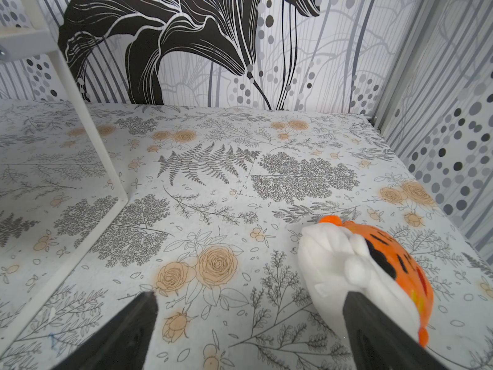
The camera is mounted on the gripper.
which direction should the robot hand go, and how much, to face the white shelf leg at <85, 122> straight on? 150 millimeters to the left, 52 millimeters up
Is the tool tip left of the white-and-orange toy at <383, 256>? yep
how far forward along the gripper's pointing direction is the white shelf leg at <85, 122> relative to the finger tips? 126 millimeters
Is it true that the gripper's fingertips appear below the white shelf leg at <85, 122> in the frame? yep
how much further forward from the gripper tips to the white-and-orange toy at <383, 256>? 45 millimeters
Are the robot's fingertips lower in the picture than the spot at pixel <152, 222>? yep
